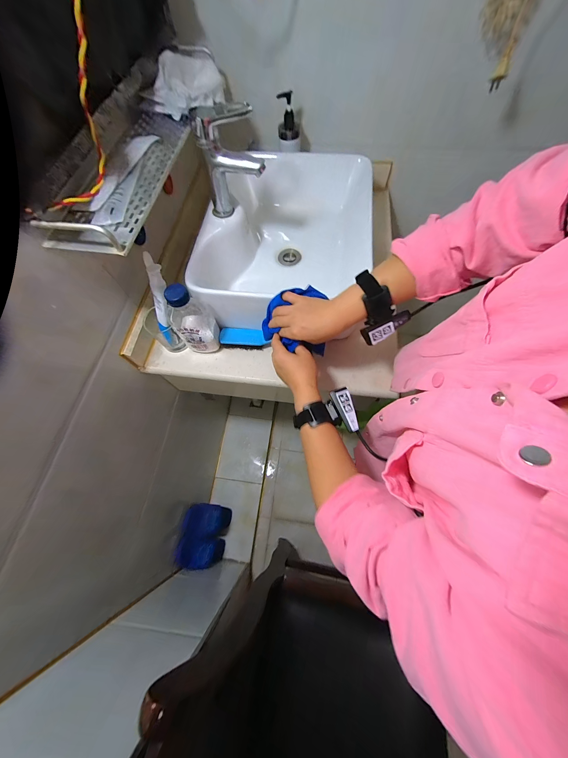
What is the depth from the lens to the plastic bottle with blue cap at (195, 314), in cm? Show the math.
Opposite edges: (165, 288), (218, 351)
True span across the line of sight ~ 16.9 cm
Span in pixels = sqrt((218 - 165)**2 + (351 - 288)**2) = 82 px
Focal length ~ 240 px
Distance = focal length * true span / span in pixels = 240 * 16.9 / 82 = 49.5 cm
